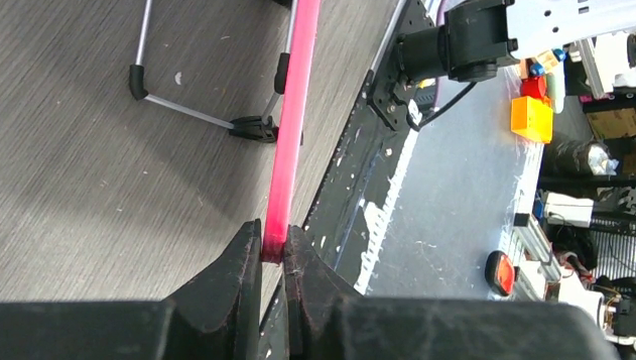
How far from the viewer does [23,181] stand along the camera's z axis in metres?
0.26

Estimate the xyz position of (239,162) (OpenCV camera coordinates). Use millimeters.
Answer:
(-72, -16, 392)

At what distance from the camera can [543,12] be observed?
456 mm

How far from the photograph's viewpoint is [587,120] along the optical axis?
4572 millimetres

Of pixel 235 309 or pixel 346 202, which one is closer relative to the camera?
pixel 235 309

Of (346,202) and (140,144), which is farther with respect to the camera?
(346,202)

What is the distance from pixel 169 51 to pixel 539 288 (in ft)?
2.96

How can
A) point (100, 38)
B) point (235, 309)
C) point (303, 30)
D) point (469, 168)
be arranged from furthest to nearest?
point (469, 168) > point (100, 38) > point (303, 30) > point (235, 309)

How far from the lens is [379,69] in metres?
0.56

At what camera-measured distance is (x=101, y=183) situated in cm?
29.9

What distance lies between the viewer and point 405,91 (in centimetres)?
58.5

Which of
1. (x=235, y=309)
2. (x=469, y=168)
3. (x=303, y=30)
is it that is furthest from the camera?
(x=469, y=168)

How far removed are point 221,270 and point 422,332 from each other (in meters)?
0.07

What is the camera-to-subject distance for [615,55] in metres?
1.42

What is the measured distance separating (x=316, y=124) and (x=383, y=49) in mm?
169

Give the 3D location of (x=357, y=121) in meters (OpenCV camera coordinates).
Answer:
(0.045, -0.069, 0.525)

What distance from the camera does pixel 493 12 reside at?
48.1 centimetres

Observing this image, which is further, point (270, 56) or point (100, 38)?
point (270, 56)

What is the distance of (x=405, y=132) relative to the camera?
1.972ft

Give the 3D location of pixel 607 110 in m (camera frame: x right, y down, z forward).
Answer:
(2.815, -0.681, 4.506)

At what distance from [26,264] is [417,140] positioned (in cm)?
50.1

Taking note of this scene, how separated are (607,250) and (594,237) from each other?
143mm

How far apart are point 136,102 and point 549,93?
913mm
